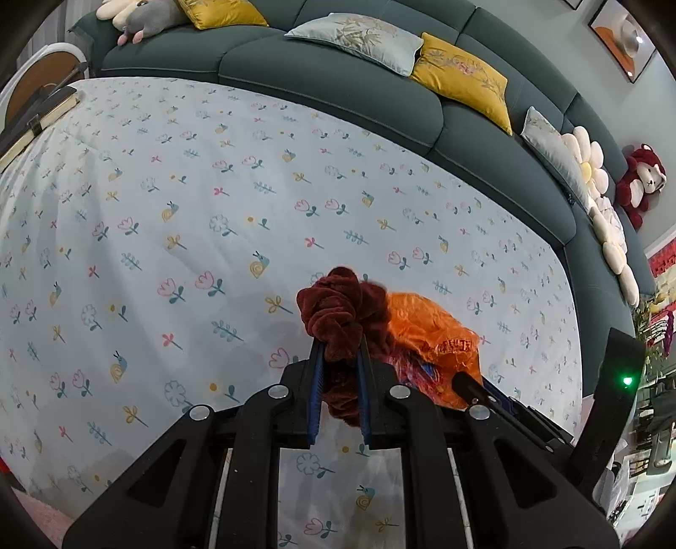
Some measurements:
depth of the dark red velvet scrunchie seen at (x=342, y=308) (mm): 119
the dark green sofa seen at (x=338, y=85) depth (from camera) (mm): 569
the surface at (x=300, y=162) distance from viewpoint (mm): 258
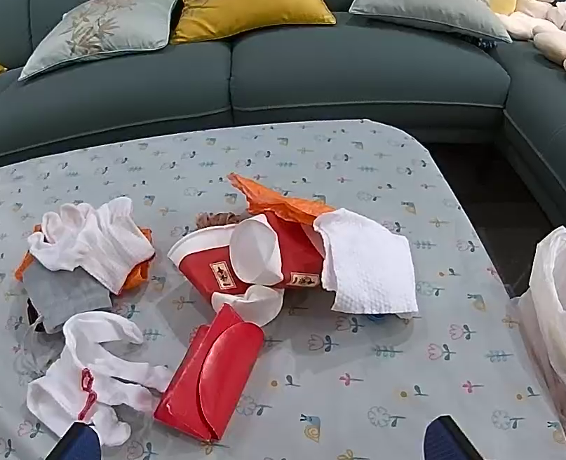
depth of the surface at (x=464, y=389) (mm): 294
the sofa seen at (x=328, y=75) depth (from camera) (mm): 941
the surface at (x=292, y=184) distance from viewpoint (mm): 491
